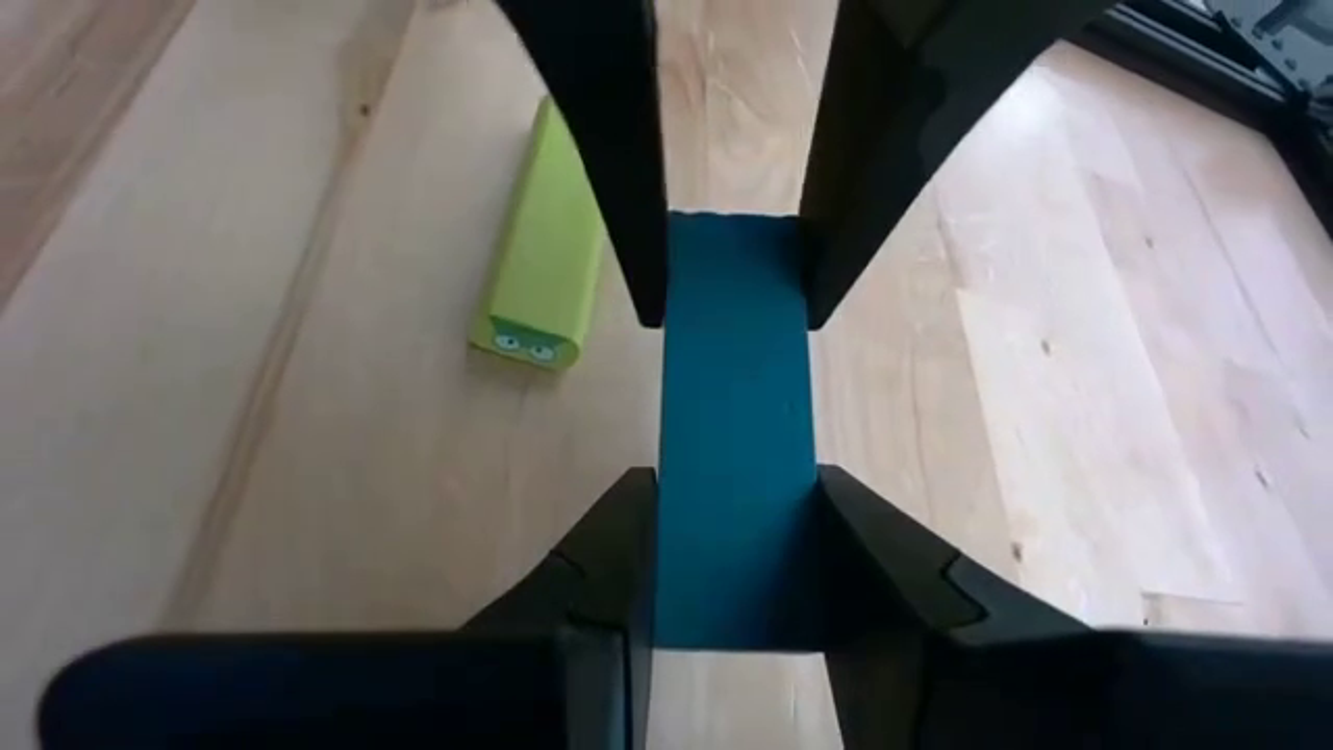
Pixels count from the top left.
Not the length, the width: how wide is the blue block at (738, 576) in m? Leave out the unit. -> 0.023
camera to the blue block at (738, 576) distance pls
Report lengths in m. Leave out the unit. -> 0.092
Estimate how far the blue block at (738, 576) lies from the green block at (534, 315) in the physical scene. Report lengths in m. Leave out the unit. -> 0.084
The green block at (534, 315) is how far from the camera in m? Leave out the unit. -> 0.153
